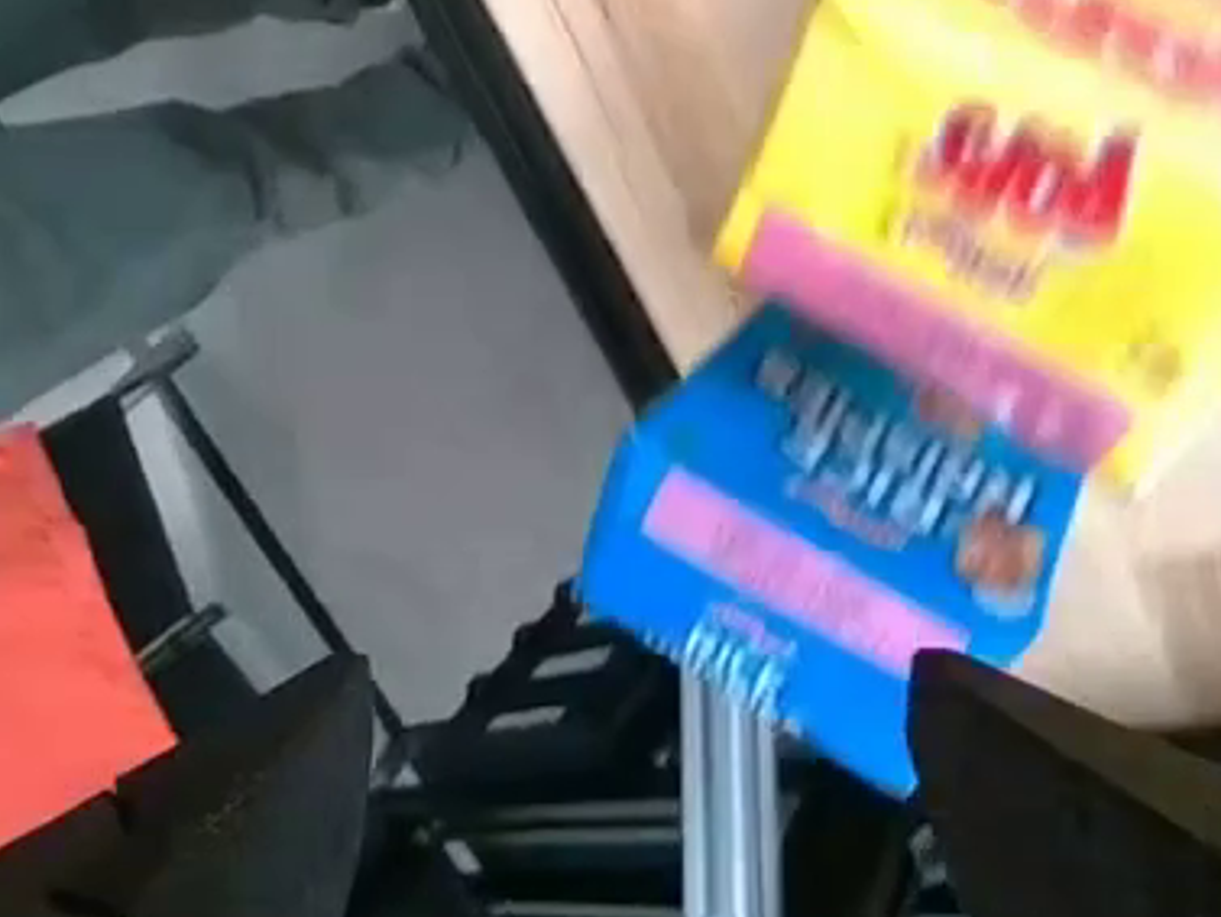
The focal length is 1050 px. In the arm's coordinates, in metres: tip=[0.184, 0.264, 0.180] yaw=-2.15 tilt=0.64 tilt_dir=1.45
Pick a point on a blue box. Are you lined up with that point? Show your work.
Blue box: pixel (830, 529)
Going straight down, the gripper lands at: (1057, 194)
Gap right in the picture ~ -0.005 m
Gap up in the picture ~ -0.026 m
Picture right, in the arm's axes = (cos(yaw), sin(yaw)) = (cos(-2.15), sin(-2.15)) = (-0.547, -0.837)
Picture up, in the arm's axes = (-sin(yaw), cos(yaw)) = (0.837, -0.547)
Move = gap right * picture right + gap up * picture up = -0.005 * (-0.547, -0.837) + (-0.026) * (0.837, -0.547) = (-0.019, 0.018) m
Goal = tip + move = (0.184, 0.264) + (-0.019, 0.018) = (0.165, 0.282) m
Length of the move = sqrt((-0.019)**2 + 0.018**2) = 0.026 m
Lined up (within 0.02 m)? 0.026 >= 0.02, so no
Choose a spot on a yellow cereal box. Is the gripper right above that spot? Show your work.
Yellow cereal box: pixel (1060, 202)
Going straight down, the gripper lands at: (1057, 194)
Gap right in the picture ~ 0.017 m
Gap up in the picture ~ 0.036 m
Picture right, in the arm's axes = (cos(yaw), sin(yaw)) = (cos(-2.15), sin(-2.15)) = (-0.547, -0.837)
Picture up, in the arm's axes = (-sin(yaw), cos(yaw)) = (0.837, -0.547)
Move = gap right * picture right + gap up * picture up = 0.017 * (-0.547, -0.837) + 0.036 * (0.837, -0.547) = (0.021, -0.034) m
Goal = tip + move = (0.184, 0.264) + (0.021, -0.034) = (0.205, 0.230) m
Length of the move = sqrt(0.021**2 + (-0.034)**2) = 0.040 m
Lined up (within 0.02 m)? 0.040 >= 0.02, so no
